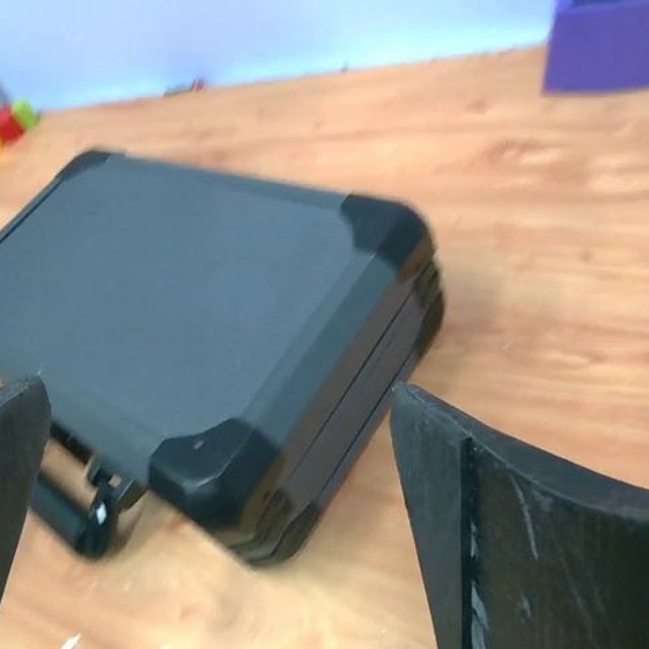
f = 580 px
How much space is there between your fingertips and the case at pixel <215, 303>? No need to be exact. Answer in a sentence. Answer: The case at pixel <215, 303> is located 18 cm from the end effector's fingertips.
